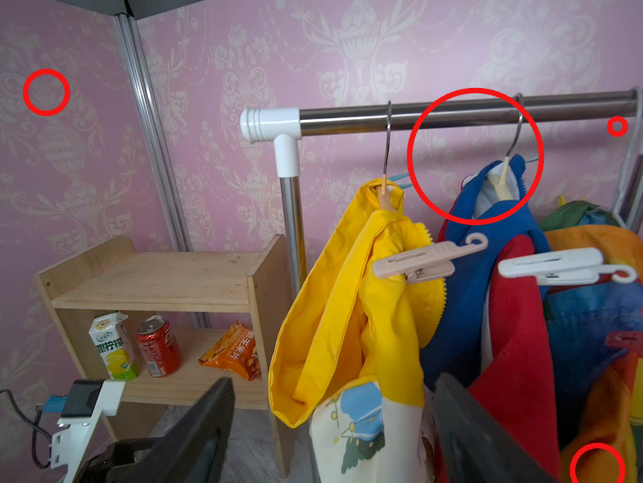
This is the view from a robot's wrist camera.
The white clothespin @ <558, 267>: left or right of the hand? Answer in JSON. {"estimate": "right"}
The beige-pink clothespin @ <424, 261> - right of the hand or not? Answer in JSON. {"estimate": true}
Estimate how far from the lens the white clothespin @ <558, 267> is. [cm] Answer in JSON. {"estimate_cm": 19.2}
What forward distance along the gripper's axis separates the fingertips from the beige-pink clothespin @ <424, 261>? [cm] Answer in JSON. {"estimate_cm": 10.0}
